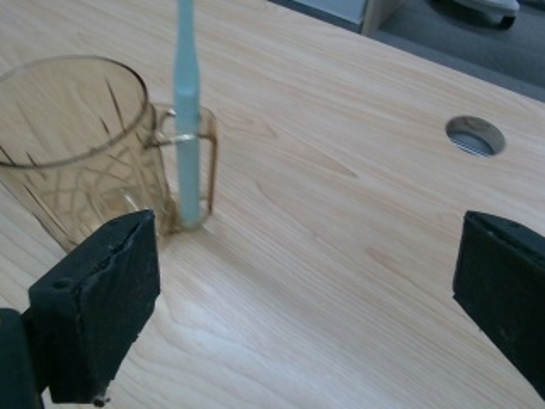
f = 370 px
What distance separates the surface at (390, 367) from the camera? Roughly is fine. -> 0.20 meters
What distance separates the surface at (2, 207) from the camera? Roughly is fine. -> 0.25 meters
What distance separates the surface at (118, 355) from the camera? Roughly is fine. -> 0.07 meters
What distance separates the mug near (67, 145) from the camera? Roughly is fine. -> 0.21 meters
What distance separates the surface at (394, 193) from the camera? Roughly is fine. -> 0.27 meters
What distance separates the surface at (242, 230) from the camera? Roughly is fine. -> 0.25 meters
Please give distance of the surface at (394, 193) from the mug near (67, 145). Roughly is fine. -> 0.22 meters
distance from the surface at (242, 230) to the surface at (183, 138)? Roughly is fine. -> 0.08 meters
